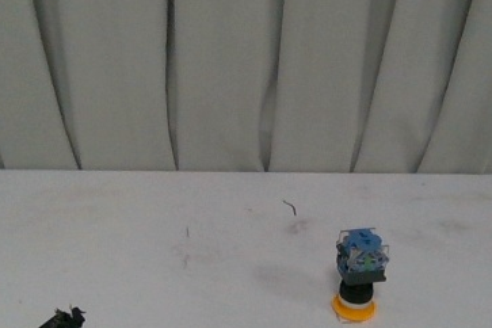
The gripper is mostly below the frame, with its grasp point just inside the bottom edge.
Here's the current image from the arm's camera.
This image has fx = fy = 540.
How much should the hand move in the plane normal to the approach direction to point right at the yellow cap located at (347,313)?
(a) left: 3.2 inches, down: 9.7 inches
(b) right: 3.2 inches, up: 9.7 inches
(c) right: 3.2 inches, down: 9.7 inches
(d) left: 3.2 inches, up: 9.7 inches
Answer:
c
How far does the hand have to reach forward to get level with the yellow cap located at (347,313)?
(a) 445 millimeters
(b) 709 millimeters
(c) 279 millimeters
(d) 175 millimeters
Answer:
c
